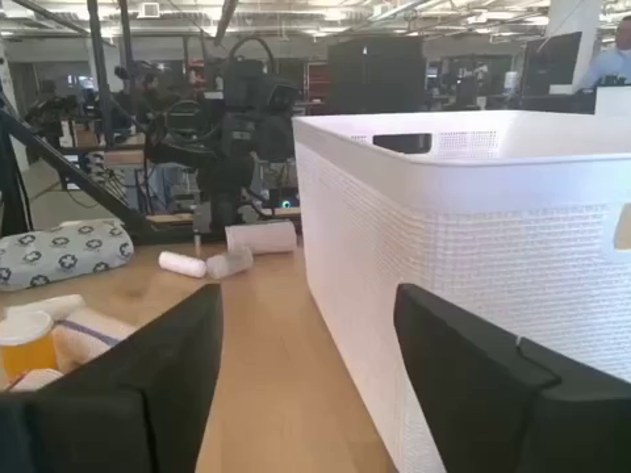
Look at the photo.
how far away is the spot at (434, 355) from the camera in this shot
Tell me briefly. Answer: The depth of the spot at (434, 355) is 3.6 inches.
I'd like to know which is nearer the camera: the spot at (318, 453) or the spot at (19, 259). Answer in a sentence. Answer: From the camera's viewpoint, the closer of the spot at (318, 453) and the spot at (19, 259) is the spot at (318, 453).
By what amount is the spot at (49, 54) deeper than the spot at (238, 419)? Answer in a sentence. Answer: How much farther the spot at (49, 54) is than the spot at (238, 419) from the camera: 143.2 inches.
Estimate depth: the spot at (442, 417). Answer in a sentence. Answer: The estimated depth of the spot at (442, 417) from the camera is 3.5 inches.
